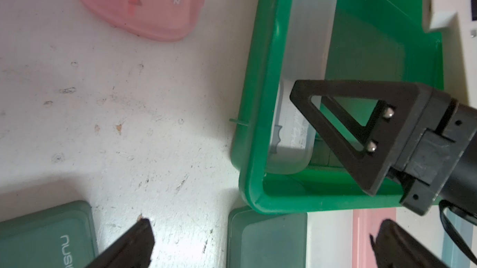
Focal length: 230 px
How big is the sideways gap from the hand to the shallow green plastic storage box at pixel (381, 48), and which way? 15.3 centimeters to the right or so.
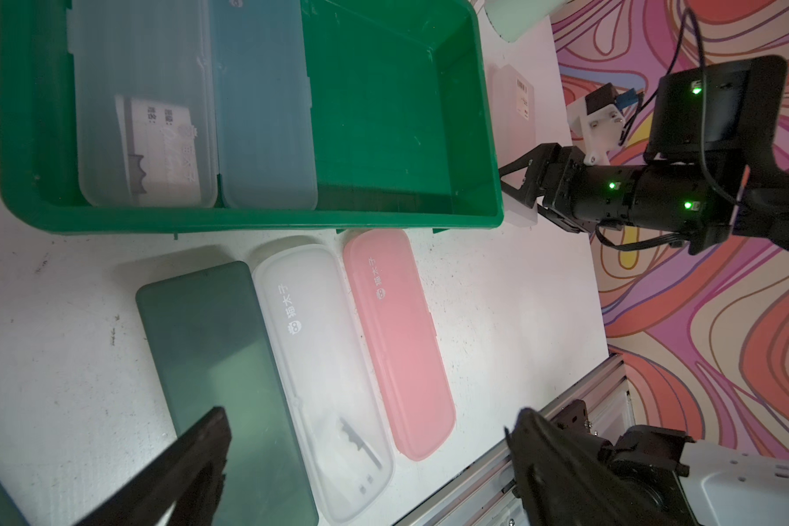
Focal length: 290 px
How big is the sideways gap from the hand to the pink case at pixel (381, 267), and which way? 1.2 centimeters to the right or so.
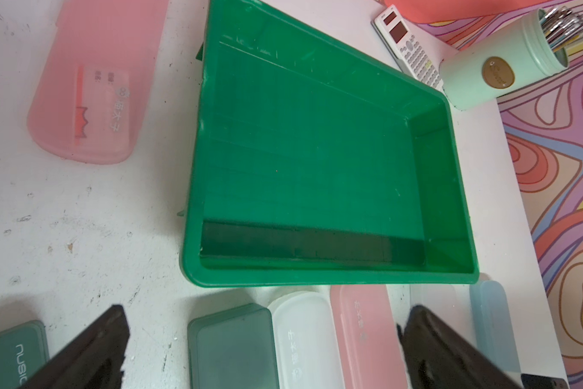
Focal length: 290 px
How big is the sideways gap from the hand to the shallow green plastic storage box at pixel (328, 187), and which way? 7.6 centimeters to the right or so.
